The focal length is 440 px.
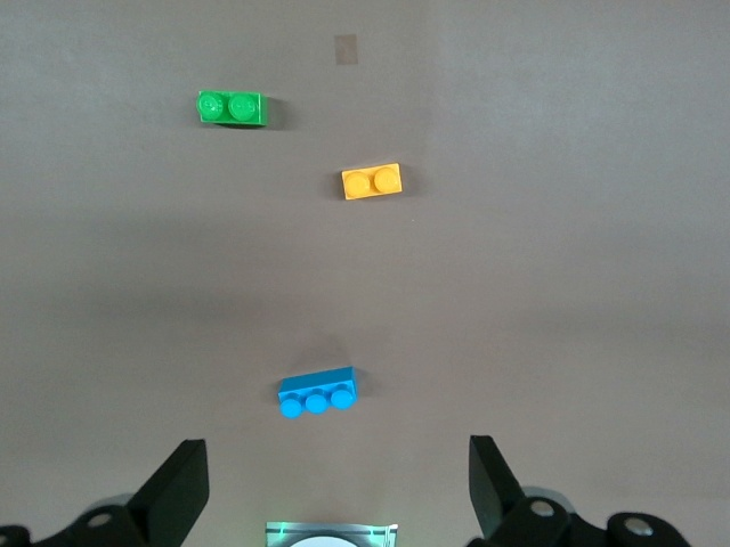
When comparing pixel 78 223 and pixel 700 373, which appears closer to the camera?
pixel 78 223

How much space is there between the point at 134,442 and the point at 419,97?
1.934 ft

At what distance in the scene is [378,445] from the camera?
2.040 ft

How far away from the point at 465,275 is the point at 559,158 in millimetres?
174

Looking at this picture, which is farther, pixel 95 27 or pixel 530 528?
pixel 95 27

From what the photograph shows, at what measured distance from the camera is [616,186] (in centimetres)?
52.5

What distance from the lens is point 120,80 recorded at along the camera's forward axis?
18.89 inches

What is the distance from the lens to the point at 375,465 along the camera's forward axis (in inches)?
24.86

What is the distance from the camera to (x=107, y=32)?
46.6 centimetres

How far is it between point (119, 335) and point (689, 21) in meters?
0.761

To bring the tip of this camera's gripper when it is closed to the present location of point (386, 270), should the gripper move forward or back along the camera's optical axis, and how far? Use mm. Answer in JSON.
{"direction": "forward", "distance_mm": 385}

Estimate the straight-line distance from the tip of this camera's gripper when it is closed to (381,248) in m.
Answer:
0.390

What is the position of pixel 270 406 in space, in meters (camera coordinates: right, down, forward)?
(-0.133, 0.174, 0.600)

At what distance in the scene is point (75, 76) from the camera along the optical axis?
18.82 inches

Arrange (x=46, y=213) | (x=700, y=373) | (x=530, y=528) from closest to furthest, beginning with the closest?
(x=530, y=528) < (x=46, y=213) < (x=700, y=373)

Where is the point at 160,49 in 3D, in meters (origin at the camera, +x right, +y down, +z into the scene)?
(-0.225, -0.247, 0.472)

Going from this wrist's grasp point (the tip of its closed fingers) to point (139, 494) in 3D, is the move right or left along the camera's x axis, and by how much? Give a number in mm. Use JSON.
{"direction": "left", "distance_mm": 50}

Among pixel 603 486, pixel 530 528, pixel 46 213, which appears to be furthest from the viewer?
pixel 603 486

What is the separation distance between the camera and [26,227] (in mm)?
523

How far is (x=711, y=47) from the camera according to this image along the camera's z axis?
48.4 cm

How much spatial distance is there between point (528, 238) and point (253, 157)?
34.2 cm

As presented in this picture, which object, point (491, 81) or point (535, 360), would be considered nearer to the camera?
point (491, 81)

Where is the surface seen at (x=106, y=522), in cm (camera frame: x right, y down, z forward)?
(-6.1, 5.6, 10.1)

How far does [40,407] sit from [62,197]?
0.959 ft

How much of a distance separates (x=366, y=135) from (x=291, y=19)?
142mm

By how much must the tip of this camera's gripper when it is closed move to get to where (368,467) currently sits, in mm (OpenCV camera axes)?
(11, 210, 468)

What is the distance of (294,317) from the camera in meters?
0.564
